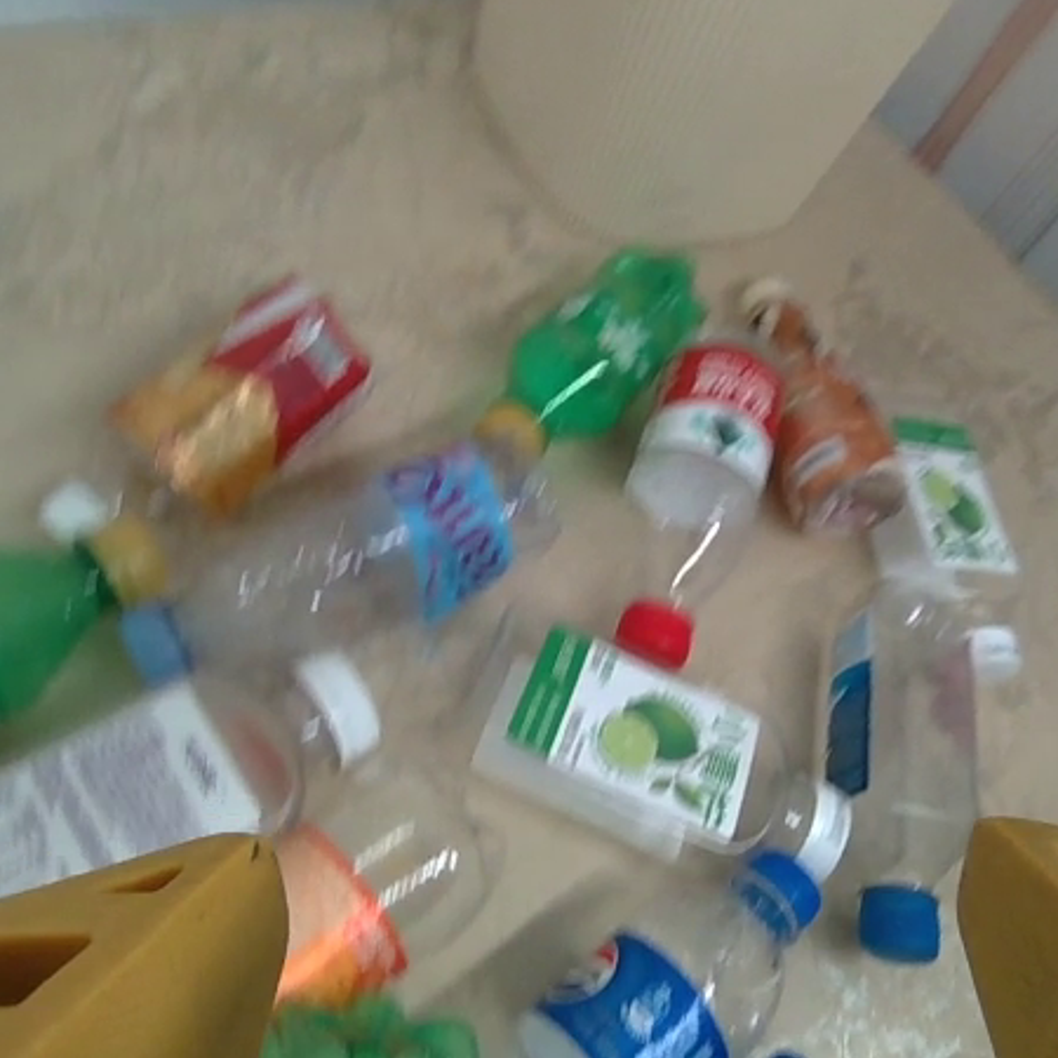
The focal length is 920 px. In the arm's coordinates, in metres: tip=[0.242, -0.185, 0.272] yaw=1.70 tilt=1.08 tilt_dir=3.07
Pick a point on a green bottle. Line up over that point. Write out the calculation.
Green bottle: at (603, 346)
Spot straight below the gripper: (371, 1031)
Gap right in the picture: about 0.067 m
Gap up in the picture: about 0.280 m
Picture right, in the arm's axes = (cos(yaw), sin(yaw)) = (cos(1.70), sin(1.70)) = (-0.129, 0.992)
Picture up, in the arm's axes = (-sin(yaw), cos(yaw)) = (-0.992, -0.129)
Move = gap right * picture right + gap up * picture up = 0.067 * (-0.129, 0.992) + 0.280 * (-0.992, -0.129) = (-0.286, 0.030) m
New position = tip + move = (0.242, -0.185) + (-0.286, 0.030) = (-0.044, -0.155) m
Distance to move = sqrt((-0.286)^2 + 0.030^2) = 0.288 m
Already lined up (within 0.02 m)? 0.288 >= 0.02, so no
